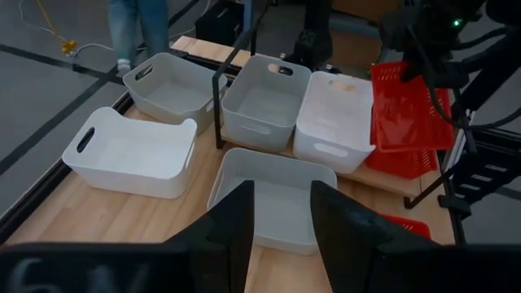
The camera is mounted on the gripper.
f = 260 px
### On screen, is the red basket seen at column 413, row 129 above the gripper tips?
yes

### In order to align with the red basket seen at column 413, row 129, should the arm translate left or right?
right

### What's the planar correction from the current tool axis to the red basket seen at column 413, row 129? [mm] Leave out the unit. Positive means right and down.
219, 54

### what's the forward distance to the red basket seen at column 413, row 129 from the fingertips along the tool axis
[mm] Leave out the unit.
291

